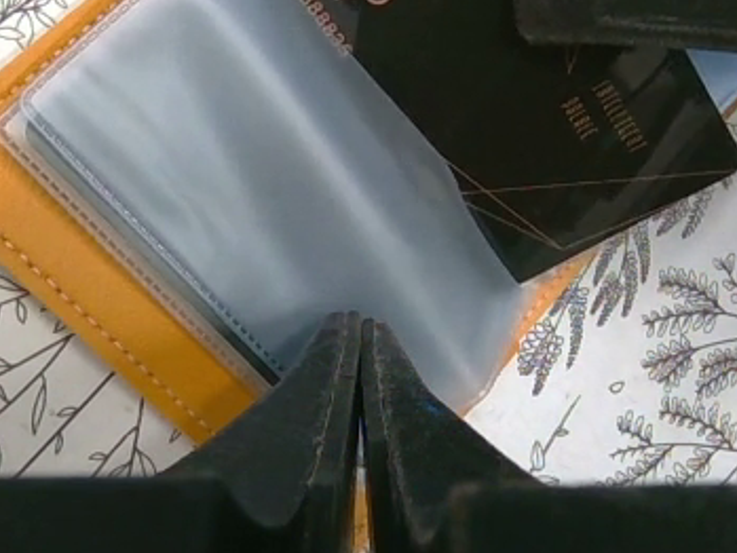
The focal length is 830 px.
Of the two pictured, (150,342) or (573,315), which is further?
(573,315)

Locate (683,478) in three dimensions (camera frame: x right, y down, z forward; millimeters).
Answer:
(74, 48, 197)

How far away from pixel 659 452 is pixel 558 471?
2.9 centimetres

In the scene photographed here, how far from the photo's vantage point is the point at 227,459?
8.4 centimetres

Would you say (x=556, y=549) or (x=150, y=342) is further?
(x=150, y=342)

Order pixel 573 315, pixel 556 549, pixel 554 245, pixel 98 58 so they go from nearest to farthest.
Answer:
pixel 556 549 < pixel 98 58 < pixel 554 245 < pixel 573 315

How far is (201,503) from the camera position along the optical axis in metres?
0.034

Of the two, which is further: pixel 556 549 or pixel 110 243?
pixel 110 243

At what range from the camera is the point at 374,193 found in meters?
0.150

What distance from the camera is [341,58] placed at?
146mm

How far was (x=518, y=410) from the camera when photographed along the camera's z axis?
177 mm

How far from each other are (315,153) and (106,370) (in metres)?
0.052

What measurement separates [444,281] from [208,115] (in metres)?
0.054

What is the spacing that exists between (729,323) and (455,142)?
0.098 m

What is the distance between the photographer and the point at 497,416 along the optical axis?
175 millimetres

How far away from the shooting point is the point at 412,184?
0.154 m

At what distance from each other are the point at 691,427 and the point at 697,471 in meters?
0.011

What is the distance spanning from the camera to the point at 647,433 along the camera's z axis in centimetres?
19.2

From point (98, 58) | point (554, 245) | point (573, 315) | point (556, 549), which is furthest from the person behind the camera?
point (573, 315)

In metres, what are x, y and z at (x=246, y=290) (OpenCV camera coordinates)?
(-0.021, 0.002, 0.144)

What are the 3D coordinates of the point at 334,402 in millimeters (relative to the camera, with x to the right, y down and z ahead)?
(-4, 15, 102)

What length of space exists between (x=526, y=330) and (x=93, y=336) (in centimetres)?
8.8

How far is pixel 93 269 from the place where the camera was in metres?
0.136
